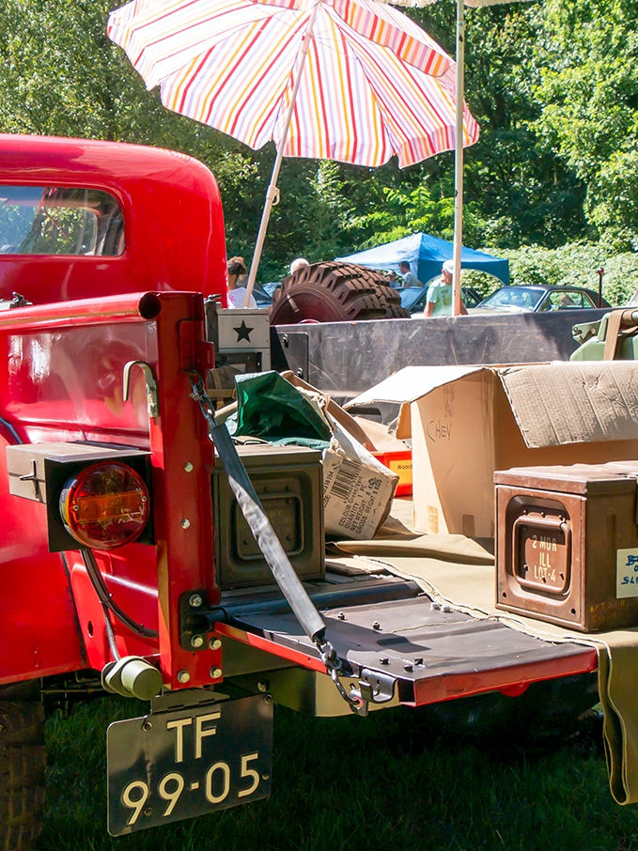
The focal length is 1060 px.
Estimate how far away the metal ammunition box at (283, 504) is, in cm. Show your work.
Opposite edges: (268, 444), (268, 585)
True size ≈ 30.6 cm
Apparent size = 585 - 444 = 141 px
Depth = focal length × true size / apparent size = 1060 × 30.6 / 141 = 230.0 cm
